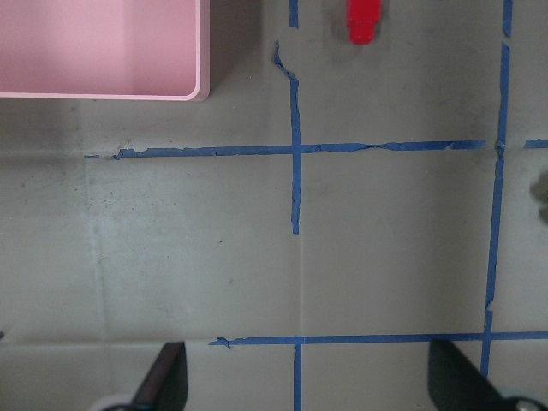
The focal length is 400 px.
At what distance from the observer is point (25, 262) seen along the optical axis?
19.20 inches

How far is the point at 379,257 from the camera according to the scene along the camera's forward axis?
0.48m

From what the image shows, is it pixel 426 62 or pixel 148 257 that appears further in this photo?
pixel 148 257

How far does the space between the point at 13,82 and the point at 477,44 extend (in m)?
0.53

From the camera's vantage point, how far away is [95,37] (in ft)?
1.45

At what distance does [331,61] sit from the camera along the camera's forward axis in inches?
17.61

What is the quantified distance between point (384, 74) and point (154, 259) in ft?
1.15

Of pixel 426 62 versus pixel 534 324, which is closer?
pixel 426 62

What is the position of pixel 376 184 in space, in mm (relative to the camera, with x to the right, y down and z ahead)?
(115, -22, 469)

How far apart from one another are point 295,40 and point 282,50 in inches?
0.74

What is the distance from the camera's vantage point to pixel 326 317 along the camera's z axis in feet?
1.63

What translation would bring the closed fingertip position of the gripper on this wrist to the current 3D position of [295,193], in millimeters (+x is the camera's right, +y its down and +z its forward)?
(9, -71, 312)

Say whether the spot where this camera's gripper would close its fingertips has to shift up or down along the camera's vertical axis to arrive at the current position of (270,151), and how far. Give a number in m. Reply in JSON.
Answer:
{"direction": "up", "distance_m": 0.121}

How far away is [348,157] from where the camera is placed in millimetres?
464

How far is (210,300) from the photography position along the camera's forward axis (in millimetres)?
494

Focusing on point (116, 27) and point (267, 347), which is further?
point (267, 347)

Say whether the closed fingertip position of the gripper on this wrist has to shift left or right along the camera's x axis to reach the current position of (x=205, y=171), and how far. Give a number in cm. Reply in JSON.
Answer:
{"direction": "left", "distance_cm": 9.9}

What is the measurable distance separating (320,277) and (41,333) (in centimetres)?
36.2

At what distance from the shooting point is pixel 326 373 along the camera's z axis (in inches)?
20.02

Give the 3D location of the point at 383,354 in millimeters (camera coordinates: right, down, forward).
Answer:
(132, 193, 504)

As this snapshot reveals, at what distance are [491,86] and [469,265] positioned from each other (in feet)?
0.70

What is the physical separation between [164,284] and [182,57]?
0.889 feet

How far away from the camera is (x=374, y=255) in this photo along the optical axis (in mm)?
483

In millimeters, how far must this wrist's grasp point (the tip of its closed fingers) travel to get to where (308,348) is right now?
367

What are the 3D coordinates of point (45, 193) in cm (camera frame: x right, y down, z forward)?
(-28.0, -1.1, 47.4)
